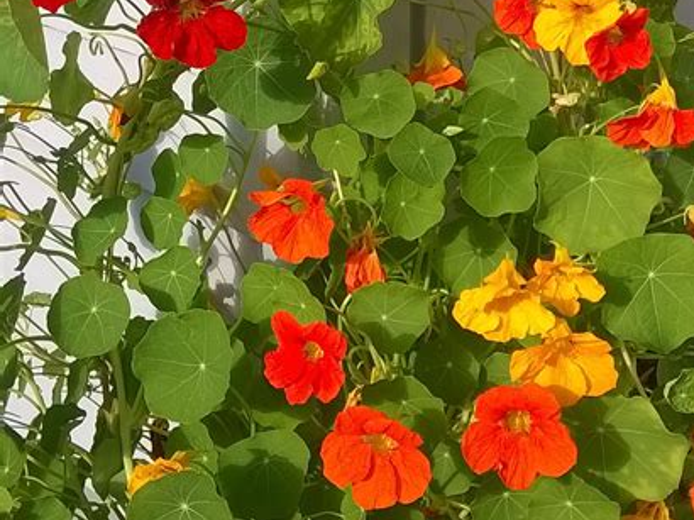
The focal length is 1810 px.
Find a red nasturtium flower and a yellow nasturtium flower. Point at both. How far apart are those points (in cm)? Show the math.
Red nasturtium flower: at (518, 436), depth: about 91.4 cm
Yellow nasturtium flower: at (503, 307), depth: about 93.4 cm
Difference across the image: about 6.3 cm
Depth difference = 93.4 - 91.4 = 2.0 cm
Total distance = sqrt(difference across the image^2 + depth difference^2) = sqrt(6.3^2 + 2.0^2) = 6.6 cm
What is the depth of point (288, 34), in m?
0.970
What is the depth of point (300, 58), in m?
0.977
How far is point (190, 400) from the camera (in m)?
0.945
